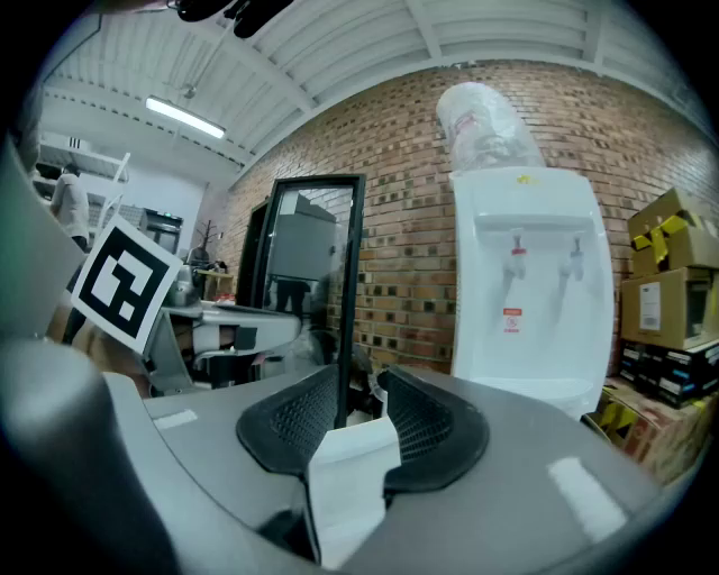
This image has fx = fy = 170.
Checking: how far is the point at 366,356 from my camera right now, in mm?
roughly 734 millimetres
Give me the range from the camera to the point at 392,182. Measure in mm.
roughly 818 millimetres
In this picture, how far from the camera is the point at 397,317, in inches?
roughly 28.9 inches
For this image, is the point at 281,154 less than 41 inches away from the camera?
no
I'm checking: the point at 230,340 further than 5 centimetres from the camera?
yes
